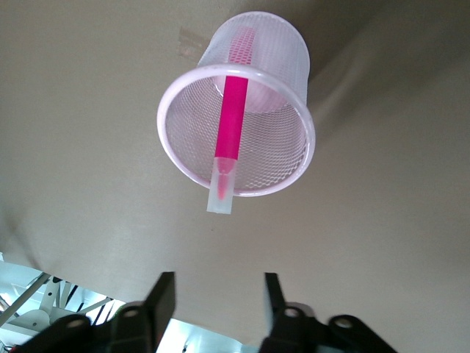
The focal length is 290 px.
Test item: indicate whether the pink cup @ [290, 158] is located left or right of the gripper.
Right

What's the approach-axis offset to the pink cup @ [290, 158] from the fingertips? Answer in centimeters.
Roughly 2.6 cm

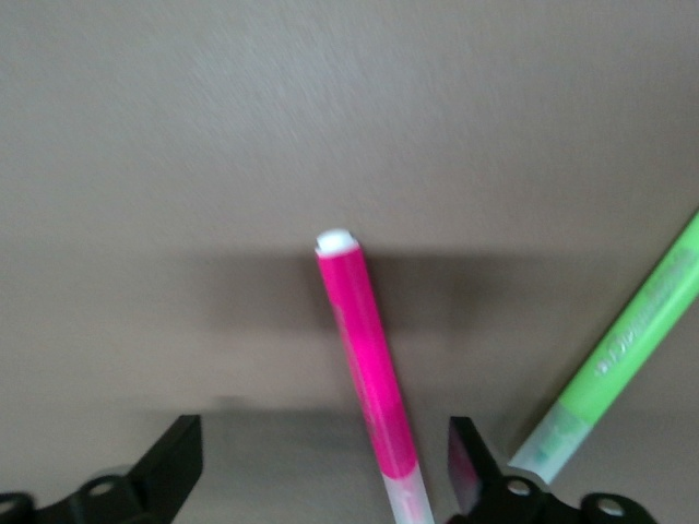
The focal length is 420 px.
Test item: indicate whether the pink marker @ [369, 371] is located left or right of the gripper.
Right

